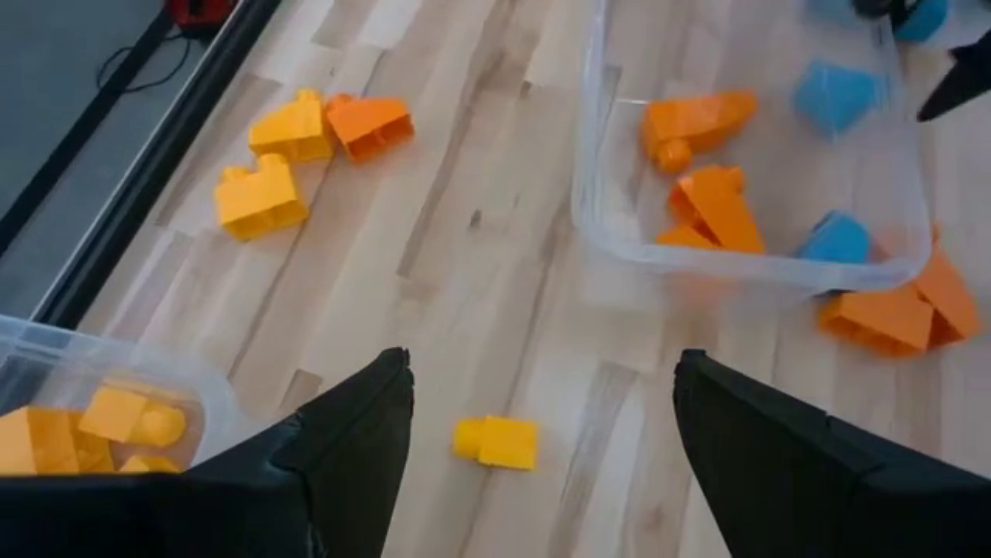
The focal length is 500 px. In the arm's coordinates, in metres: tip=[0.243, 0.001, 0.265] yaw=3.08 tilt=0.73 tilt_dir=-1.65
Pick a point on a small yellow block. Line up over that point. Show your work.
Small yellow block: pixel (493, 439)
Where the gripper would land: (512, 449)
Error right in the picture ≈ -0.013 m
Error up in the picture ≈ 0.006 m
Picture right, in the arm's axes = (cos(yaw), sin(yaw)) = (cos(3.08), sin(3.08)) = (-0.998, 0.062)
Picture up, in the arm's axes = (-sin(yaw), cos(yaw)) = (-0.062, -0.998)
Move = error right * picture right + error up * picture up = -0.013 * (-0.998, 0.062) + 0.006 * (-0.062, -0.998) = (0.013, -0.007) m
Goal = tip + move = (0.243, 0.001) + (0.013, -0.007) = (0.256, -0.006) m
Distance to move = sqrt(0.013^2 + (-0.007)^2) = 0.015 m
Lined up before moving (within 0.02 m)? 0.015 < 0.02, so yes
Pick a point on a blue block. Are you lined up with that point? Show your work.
Blue block: pixel (838, 242)
Where the gripper would land: (512, 449)
Error right in the picture ≈ 0.250 m
Error up in the picture ≈ 0.148 m
Picture right, in the arm's axes = (cos(yaw), sin(yaw)) = (cos(3.08), sin(3.08)) = (-0.998, 0.062)
Picture up, in the arm's axes = (-sin(yaw), cos(yaw)) = (-0.062, -0.998)
Move = error right * picture right + error up * picture up = 0.250 * (-0.998, 0.062) + 0.148 * (-0.062, -0.998) = (-0.259, -0.132) m
Goal = tip + move = (0.243, 0.001) + (-0.259, -0.132) = (-0.016, -0.131) m
Distance to move = sqrt((-0.259)^2 + (-0.132)^2) = 0.291 m
Lined up (within 0.02 m)? 0.291 >= 0.02, so no
